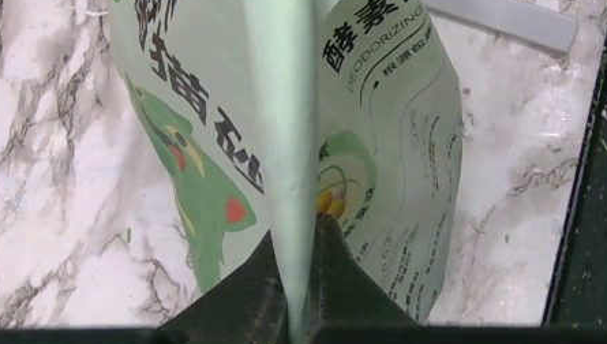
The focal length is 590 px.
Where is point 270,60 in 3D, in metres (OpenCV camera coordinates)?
(-0.006, -0.021, 0.109)

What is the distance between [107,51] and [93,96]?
2.9cm

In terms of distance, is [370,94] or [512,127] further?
[512,127]

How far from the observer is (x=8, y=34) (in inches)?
15.17

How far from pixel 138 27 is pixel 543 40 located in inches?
9.38

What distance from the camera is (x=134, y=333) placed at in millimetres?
36

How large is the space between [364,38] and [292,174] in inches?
2.20

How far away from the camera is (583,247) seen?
32.3cm

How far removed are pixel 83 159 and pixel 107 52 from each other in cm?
6.8

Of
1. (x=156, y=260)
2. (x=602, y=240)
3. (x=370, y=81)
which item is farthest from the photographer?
(x=156, y=260)

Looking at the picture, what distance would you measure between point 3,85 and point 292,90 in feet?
1.10

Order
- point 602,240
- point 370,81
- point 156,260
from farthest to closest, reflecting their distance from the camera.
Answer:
point 156,260 > point 602,240 > point 370,81

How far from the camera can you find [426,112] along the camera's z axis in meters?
0.21

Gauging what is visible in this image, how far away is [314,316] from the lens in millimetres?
85

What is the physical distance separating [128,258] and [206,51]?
0.24 m

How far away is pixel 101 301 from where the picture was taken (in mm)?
362

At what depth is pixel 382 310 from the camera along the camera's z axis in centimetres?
8.6

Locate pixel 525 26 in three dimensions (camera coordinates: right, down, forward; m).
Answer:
(0.128, -0.084, 0.331)

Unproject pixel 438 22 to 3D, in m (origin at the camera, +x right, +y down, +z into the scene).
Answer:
(0.080, -0.089, 0.344)

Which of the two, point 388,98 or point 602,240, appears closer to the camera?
point 388,98

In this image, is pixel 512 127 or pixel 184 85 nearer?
pixel 184 85

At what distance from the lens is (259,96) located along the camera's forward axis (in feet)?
0.37

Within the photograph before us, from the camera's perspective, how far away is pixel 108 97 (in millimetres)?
372
